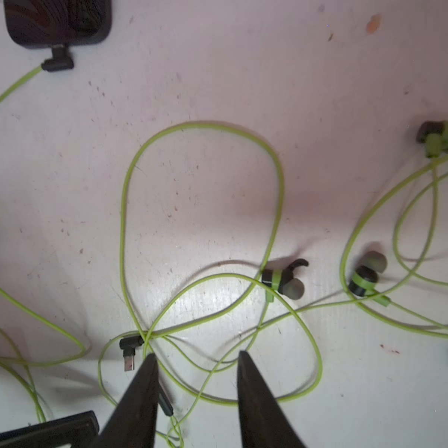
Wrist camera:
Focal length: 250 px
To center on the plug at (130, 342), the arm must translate left.
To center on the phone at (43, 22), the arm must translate left.
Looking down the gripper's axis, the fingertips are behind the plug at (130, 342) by 6.7 cm.
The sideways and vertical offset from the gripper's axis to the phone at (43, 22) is 10.0 cm to the left and 12.3 cm up.
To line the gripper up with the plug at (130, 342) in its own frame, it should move 5.2 cm to the left and 7.0 cm down.
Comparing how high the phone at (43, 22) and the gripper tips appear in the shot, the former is higher.
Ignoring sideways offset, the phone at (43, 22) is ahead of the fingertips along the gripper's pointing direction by 13.1 cm.
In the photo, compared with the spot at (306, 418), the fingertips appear higher.
